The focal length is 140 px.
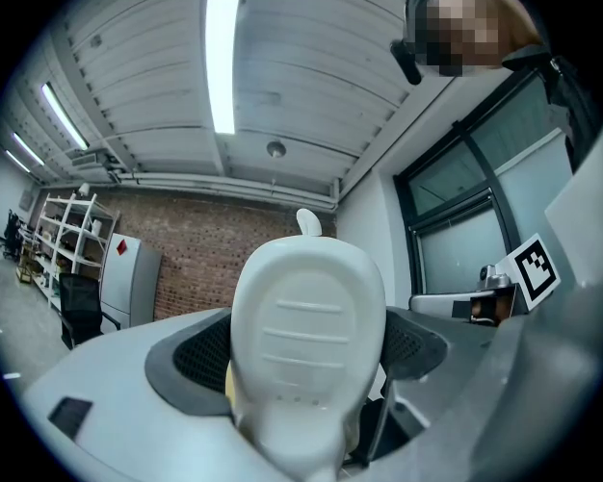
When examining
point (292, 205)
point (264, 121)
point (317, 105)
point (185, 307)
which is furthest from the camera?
point (292, 205)

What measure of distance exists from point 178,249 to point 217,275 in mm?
678

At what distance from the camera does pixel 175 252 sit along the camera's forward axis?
5.375 feet

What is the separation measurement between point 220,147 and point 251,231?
46.10 inches

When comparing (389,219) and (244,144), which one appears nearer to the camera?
(389,219)

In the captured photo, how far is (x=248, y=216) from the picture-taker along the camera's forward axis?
2.054 metres

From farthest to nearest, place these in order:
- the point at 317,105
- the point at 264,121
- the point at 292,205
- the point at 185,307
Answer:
the point at 292,205, the point at 185,307, the point at 264,121, the point at 317,105

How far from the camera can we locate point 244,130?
134.7 cm

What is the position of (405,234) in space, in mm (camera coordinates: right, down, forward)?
(1054, -66, 1294)

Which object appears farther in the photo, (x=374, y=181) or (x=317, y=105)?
(x=374, y=181)

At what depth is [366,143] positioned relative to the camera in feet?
4.711

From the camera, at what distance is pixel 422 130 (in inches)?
34.57

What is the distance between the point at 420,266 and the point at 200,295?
2510 millimetres

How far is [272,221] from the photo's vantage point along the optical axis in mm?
2136

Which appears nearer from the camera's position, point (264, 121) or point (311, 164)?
point (264, 121)

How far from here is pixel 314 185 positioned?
2.275 metres

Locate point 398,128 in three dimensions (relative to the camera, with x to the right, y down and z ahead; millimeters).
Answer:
(926, -1081, 1019)

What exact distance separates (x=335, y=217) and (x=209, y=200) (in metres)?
2.058

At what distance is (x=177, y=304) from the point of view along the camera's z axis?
1479mm

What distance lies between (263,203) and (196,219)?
3.356 ft

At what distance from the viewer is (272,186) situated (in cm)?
182.4

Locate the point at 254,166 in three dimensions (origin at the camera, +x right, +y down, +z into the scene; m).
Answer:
(-0.681, -1.078, 1.922)

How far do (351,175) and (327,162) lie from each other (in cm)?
36.6
